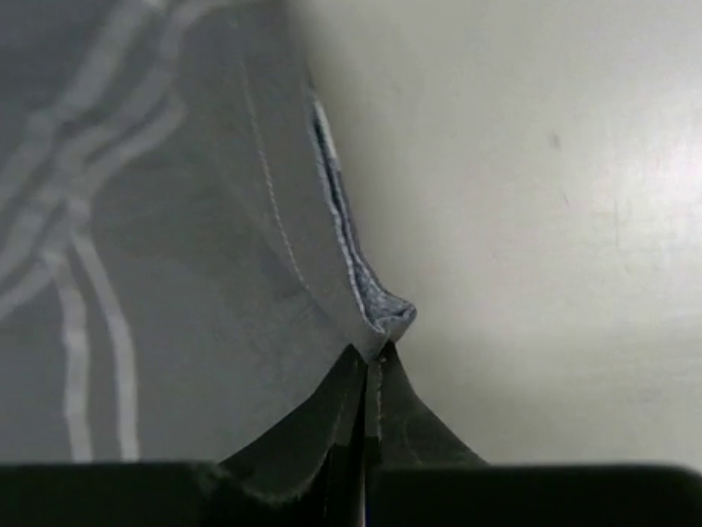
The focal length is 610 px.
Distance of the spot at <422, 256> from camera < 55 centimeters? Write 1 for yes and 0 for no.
1
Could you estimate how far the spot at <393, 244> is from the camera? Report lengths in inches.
9.8 inches
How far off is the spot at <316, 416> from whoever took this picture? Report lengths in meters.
0.097 meters
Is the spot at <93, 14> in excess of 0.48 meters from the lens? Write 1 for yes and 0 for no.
0
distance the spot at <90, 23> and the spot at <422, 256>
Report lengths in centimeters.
22.0 centimeters
